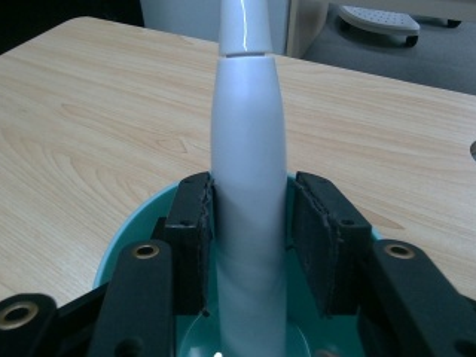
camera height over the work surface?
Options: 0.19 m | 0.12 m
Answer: 0.19 m
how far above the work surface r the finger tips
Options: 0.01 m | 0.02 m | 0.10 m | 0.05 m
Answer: 0.10 m
